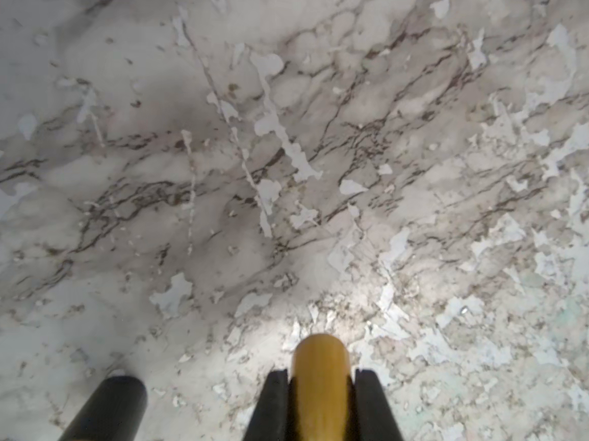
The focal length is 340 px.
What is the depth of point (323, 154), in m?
0.120
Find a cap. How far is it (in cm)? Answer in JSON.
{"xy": [319, 414], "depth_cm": 7.6}
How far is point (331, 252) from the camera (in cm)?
12.5
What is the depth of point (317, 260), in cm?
12.5
